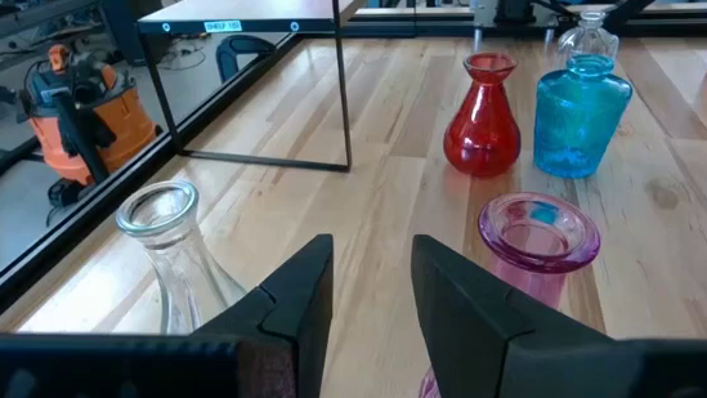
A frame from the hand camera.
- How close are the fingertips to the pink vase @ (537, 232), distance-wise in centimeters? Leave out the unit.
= 5.6
